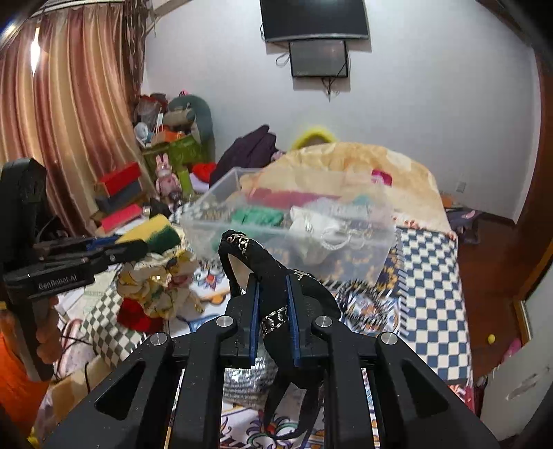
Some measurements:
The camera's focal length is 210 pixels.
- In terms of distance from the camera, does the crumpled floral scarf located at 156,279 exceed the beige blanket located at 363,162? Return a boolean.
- False
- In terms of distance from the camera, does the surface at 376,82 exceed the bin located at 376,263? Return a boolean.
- True
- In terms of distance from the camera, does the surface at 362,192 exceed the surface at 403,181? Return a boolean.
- False
